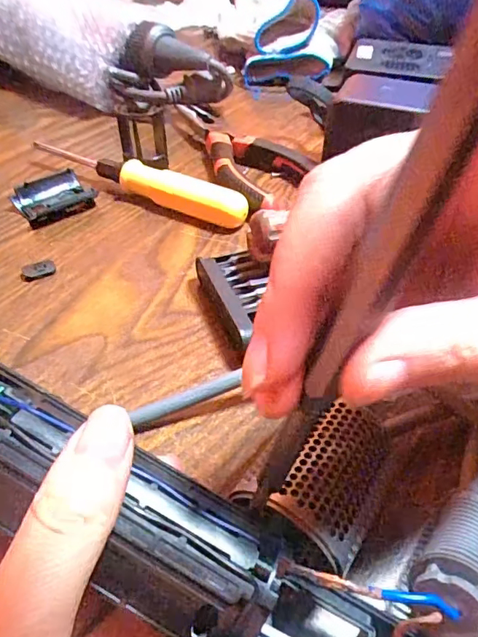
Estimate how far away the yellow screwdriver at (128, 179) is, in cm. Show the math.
Edges: (33, 144), (247, 215)
Actual span across the view ≈ 13.9 cm
Span in the image = √((247 - 33)² + (215 - 144)²) = 225 px
Focal length ≈ 510 px
Depth = focal length · actual span / span in the image = 510 · 13.9 / 225 = 31.5 cm
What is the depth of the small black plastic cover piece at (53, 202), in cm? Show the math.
Edges: (20, 215), (92, 188)
Actual span across the view ≈ 4.6 cm
Span in the image = √((92 - 20)² + (215 - 188)²) = 77 px
Depth = focal length · actual span / span in the image = 510 · 4.6 / 77 = 30.5 cm
